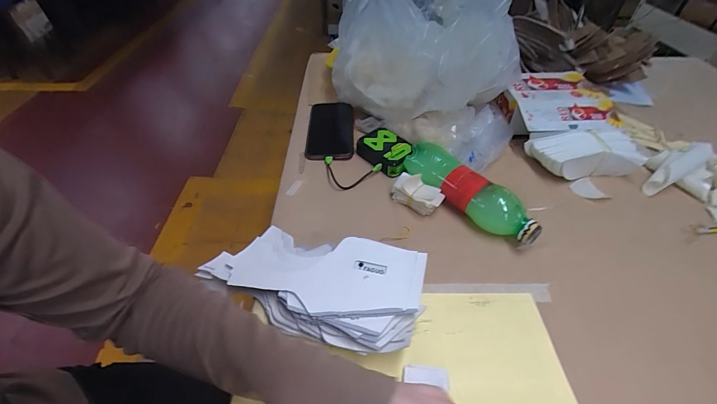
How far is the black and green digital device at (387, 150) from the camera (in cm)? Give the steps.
Endpoints: (357, 139), (404, 169)
True span ≈ 9.1 cm
Apparent span = √((404 - 357)² + (169 - 139)²) = 56 px
Focal length ≈ 340 px
Distance from the camera = focal length · true span / apparent span = 340 · 9.1 / 56 = 55.2 cm
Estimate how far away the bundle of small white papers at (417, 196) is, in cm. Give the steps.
Endpoints: (394, 181), (439, 206)
True span ≈ 7.3 cm
Apparent span = √((439 - 394)² + (206 - 181)²) = 51 px
Distance from the camera = focal length · true span / apparent span = 340 · 7.3 / 51 = 48.7 cm
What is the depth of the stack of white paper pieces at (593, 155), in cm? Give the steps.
Endpoints: (528, 156), (636, 145)
True span ≈ 17.1 cm
Apparent span = √((636 - 528)² + (156 - 145)²) = 109 px
Distance from the camera = focal length · true span / apparent span = 340 · 17.1 / 109 = 53.3 cm
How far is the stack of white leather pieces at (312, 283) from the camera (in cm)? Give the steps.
Endpoints: (202, 264), (419, 316)
True span ≈ 24.7 cm
Apparent span = √((419 - 202)² + (316 - 264)²) = 223 px
Distance from the camera = focal length · true span / apparent span = 340 · 24.7 / 223 = 37.7 cm
